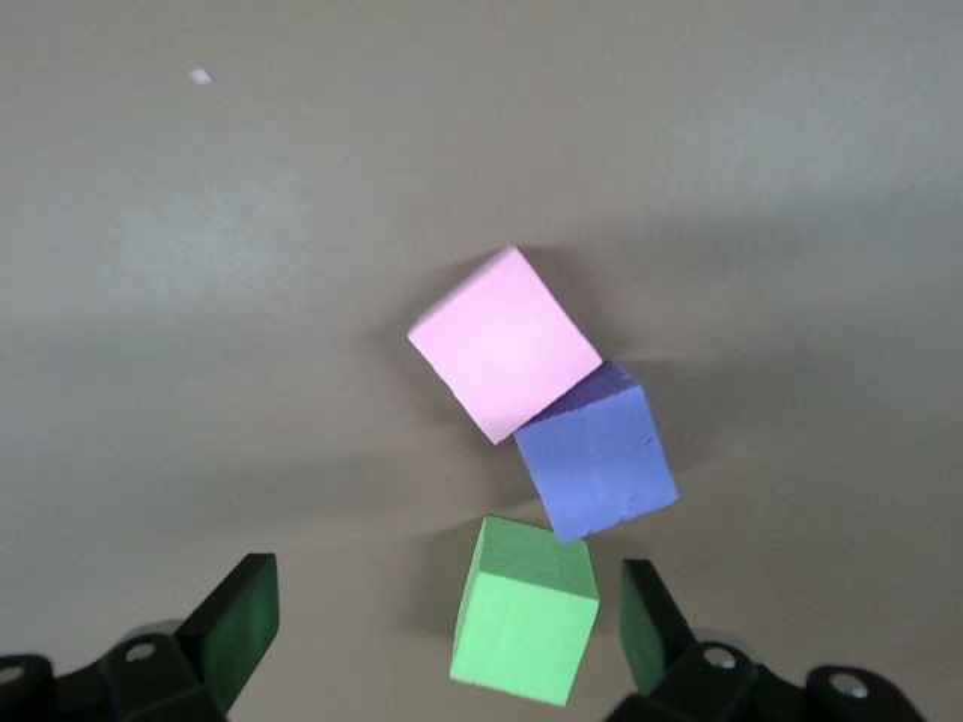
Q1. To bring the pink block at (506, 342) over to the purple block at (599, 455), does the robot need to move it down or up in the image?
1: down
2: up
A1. 1

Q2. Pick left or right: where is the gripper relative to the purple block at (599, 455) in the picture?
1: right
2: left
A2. 2

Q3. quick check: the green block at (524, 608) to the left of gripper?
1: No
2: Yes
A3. 1

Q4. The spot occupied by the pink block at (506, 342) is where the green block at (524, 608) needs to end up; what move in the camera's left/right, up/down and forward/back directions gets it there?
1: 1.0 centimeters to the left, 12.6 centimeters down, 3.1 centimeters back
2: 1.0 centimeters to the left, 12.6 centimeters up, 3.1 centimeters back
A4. 2

